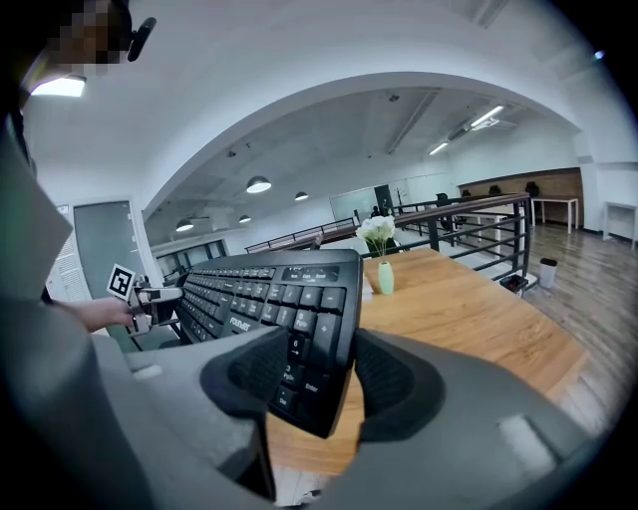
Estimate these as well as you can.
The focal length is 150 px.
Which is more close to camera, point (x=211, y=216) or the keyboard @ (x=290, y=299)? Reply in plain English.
Should be the keyboard @ (x=290, y=299).
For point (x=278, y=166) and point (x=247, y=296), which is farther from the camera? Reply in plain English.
Point (x=278, y=166), by depth.
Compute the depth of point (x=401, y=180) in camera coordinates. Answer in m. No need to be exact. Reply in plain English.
Point (x=401, y=180) sits about 5.5 m away.
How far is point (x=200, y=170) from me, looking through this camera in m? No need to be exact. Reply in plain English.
Somewhere near 3.1 m.
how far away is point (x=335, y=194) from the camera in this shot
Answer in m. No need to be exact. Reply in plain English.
About 6.0 m from the camera.
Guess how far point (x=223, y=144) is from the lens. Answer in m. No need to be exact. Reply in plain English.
About 1.2 m from the camera.
